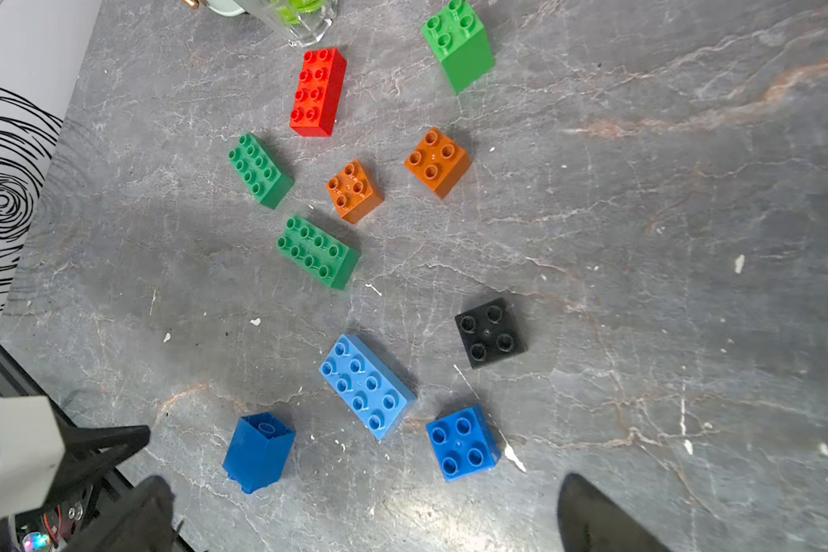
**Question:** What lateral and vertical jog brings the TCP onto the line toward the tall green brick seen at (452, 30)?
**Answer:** 2.1 inches to the right and 4.1 inches up in the gripper frame.

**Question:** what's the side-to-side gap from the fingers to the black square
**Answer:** Looks like 2.8 inches to the right.

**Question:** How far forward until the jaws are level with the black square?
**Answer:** Close to 5.2 inches.

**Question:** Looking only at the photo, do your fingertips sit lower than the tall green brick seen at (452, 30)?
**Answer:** Yes.

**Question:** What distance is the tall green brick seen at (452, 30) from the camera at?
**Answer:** 10.0 inches, roughly.

